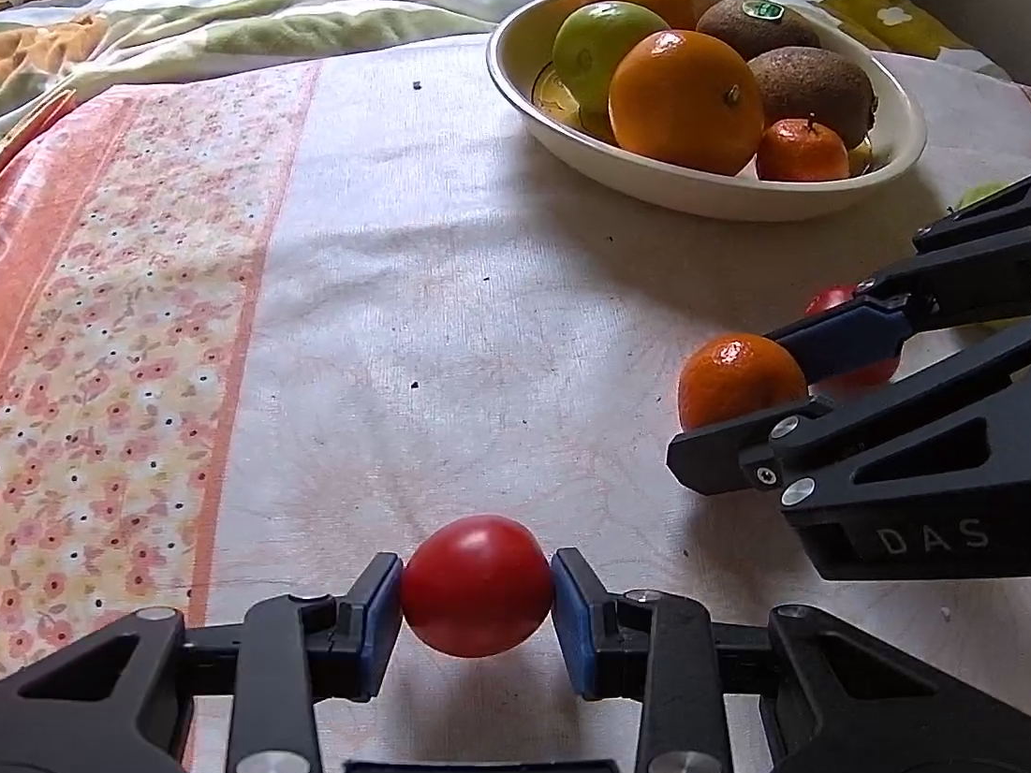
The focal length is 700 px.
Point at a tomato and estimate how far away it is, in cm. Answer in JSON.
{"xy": [477, 587], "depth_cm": 13.5}
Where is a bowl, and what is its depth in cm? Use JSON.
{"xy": [518, 54], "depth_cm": 29.6}
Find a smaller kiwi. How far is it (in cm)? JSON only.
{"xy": [752, 25], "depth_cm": 28.4}
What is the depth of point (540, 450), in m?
0.203
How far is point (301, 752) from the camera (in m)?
0.065
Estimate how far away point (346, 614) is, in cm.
11.2
